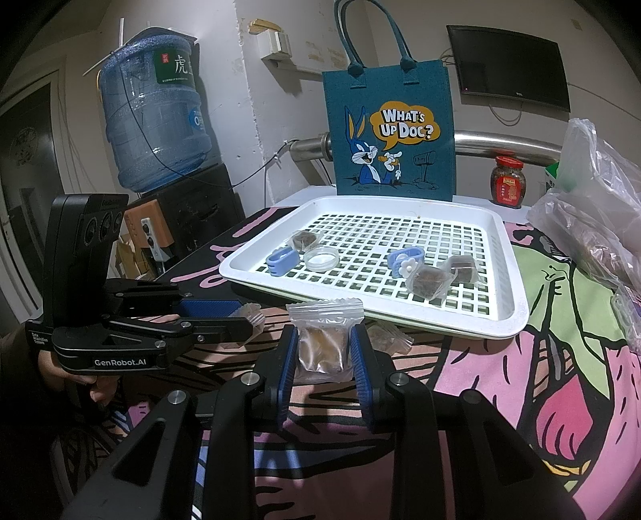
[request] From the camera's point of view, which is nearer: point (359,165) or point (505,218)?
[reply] point (505,218)
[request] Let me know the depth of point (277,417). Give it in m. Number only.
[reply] 0.067
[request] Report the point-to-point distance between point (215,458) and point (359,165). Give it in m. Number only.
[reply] 0.530
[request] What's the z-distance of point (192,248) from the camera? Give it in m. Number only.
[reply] 0.501
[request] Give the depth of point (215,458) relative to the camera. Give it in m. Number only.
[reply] 0.043
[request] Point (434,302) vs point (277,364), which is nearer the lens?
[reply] point (277,364)
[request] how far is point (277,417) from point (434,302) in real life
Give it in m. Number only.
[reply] 0.179
